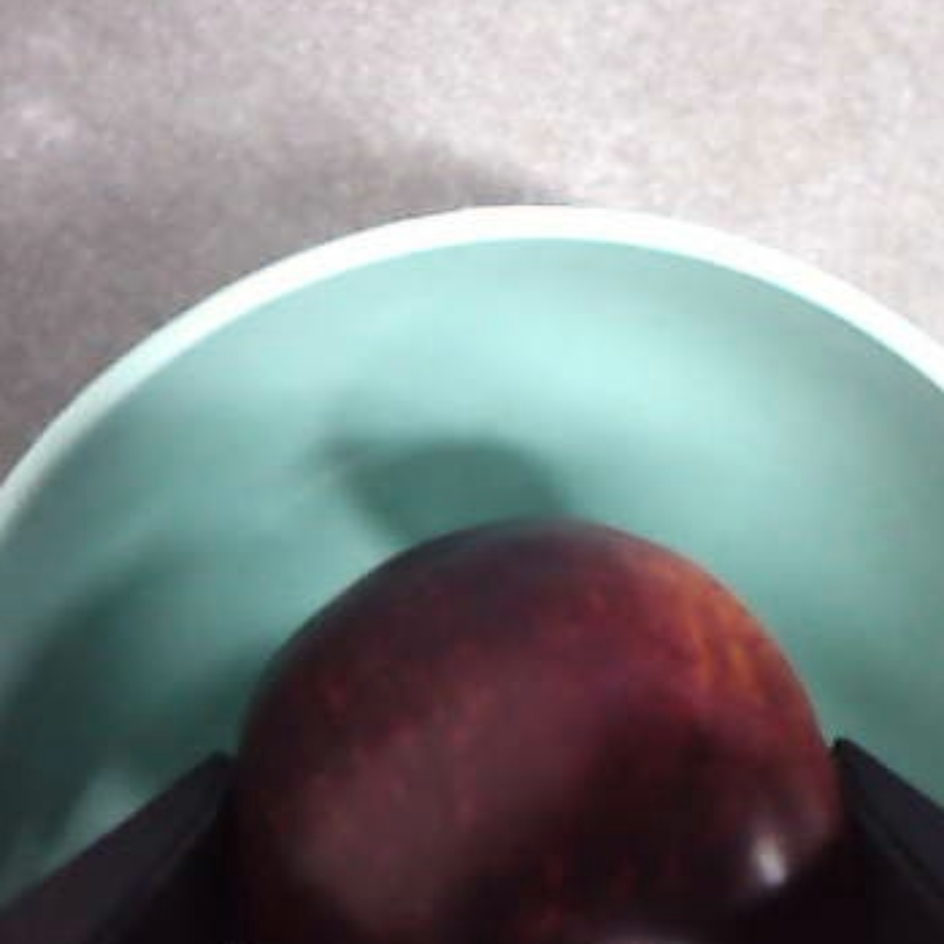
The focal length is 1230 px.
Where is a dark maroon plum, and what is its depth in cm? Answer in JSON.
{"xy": [547, 891], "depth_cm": 9.4}
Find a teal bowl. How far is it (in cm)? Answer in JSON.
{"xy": [415, 380], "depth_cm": 14.7}
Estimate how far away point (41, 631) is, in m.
0.127
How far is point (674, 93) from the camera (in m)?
0.177
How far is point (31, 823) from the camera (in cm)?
13.3
